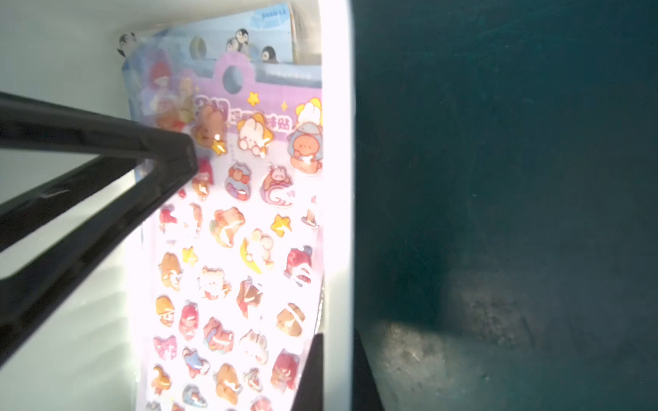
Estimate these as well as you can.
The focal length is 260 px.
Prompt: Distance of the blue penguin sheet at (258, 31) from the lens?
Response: 4in

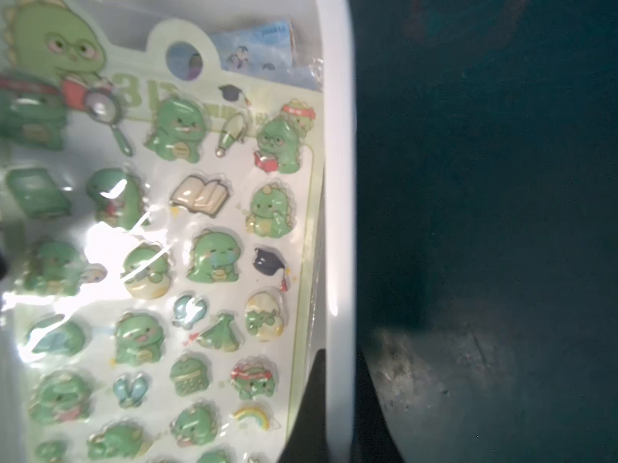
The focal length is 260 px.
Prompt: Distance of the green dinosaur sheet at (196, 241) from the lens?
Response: 4in

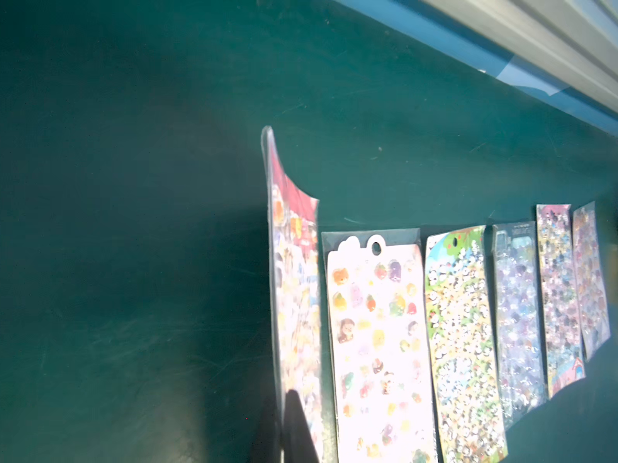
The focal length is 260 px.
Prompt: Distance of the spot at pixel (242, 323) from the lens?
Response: 6in

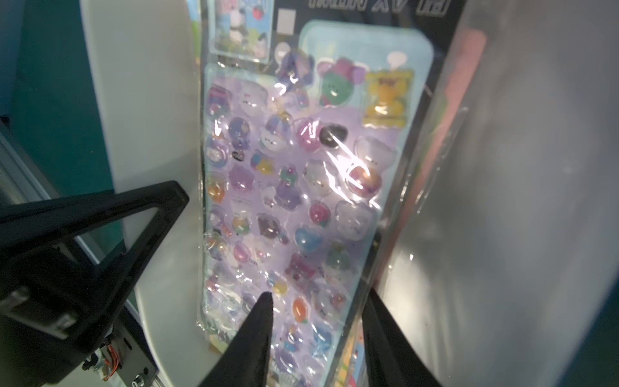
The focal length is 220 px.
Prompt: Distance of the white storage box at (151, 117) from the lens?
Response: 4in

